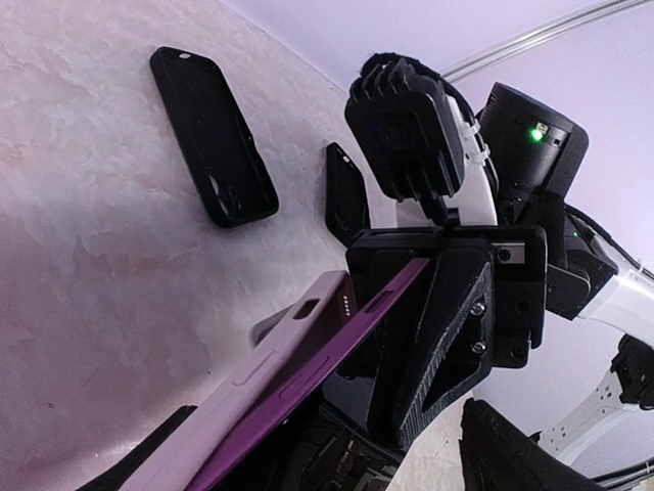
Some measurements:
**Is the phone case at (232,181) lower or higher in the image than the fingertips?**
The phone case at (232,181) is higher in the image.

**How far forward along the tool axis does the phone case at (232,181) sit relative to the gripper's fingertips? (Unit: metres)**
About 0.190m, forward only.

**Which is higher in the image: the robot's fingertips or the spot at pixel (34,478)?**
In the image, the robot's fingertips appear higher than the spot at pixel (34,478).

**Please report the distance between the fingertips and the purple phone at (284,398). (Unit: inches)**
1.1in from the fingertips.

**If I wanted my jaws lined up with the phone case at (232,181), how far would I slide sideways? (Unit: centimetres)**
Approximately 7.1cm left.

